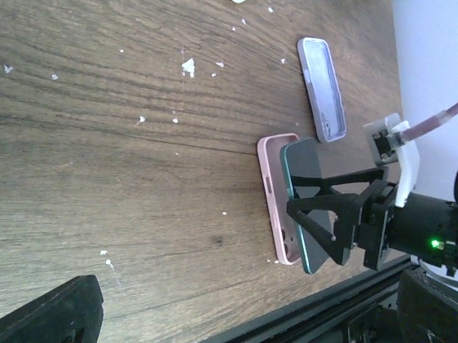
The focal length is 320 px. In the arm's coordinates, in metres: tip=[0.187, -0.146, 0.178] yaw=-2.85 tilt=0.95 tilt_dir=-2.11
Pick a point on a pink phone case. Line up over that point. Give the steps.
Pink phone case: pixel (270, 145)
Spot straight below the gripper: (67, 255)
Gap right in the picture ≈ 0.213 m
Gap up in the picture ≈ 0.111 m
Picture right, in the arm's axes = (cos(yaw), sin(yaw)) = (cos(-2.85), sin(-2.85)) = (-0.958, -0.287)
Picture up, in the arm's axes = (-sin(yaw), cos(yaw)) = (0.287, -0.958)
Move = gap right * picture right + gap up * picture up = 0.213 * (-0.958, -0.287) + 0.111 * (0.287, -0.958) = (-0.172, -0.167) m
Target = tip + move = (0.187, -0.146) + (-0.172, -0.167) = (0.015, -0.313) m
Length of the move = sqrt((-0.172)^2 + (-0.167)^2) = 0.240 m
Lined up before the move (within 0.02 m)? 0.240 >= 0.02, so no
